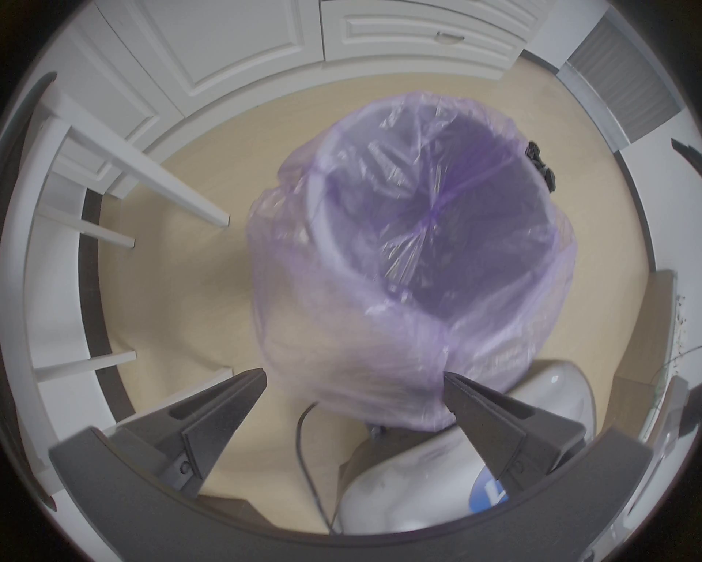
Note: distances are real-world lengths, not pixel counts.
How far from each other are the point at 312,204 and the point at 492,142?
19.7cm

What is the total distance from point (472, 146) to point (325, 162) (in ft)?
0.541

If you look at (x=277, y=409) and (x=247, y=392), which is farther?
(x=277, y=409)

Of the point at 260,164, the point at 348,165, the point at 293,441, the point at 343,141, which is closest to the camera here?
the point at 343,141

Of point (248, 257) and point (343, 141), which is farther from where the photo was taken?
point (248, 257)

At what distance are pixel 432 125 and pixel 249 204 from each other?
14.86 inches

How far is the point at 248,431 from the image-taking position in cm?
33.6

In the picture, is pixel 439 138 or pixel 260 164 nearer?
pixel 439 138

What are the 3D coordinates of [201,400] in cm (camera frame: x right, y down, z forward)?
(-5.8, 4.6, 5.4)

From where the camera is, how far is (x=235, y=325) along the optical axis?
0.348 metres

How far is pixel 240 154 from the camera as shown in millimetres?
380

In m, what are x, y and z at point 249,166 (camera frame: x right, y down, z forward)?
(-0.244, -0.277, 0.377)

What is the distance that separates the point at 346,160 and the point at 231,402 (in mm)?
186

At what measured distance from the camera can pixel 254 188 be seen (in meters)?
0.373

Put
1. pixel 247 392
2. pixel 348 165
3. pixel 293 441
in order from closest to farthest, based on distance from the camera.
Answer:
pixel 247 392 → pixel 348 165 → pixel 293 441

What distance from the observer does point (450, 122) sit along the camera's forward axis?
0.145 metres

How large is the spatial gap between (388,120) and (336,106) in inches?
16.24

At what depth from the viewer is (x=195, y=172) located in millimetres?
376

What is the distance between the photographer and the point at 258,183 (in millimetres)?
374

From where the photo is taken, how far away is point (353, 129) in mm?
131

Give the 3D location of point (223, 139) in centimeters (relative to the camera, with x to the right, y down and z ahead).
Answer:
(-35.3, -39.2, 38.4)

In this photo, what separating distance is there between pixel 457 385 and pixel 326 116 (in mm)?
583

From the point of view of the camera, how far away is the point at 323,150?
12.4 centimetres
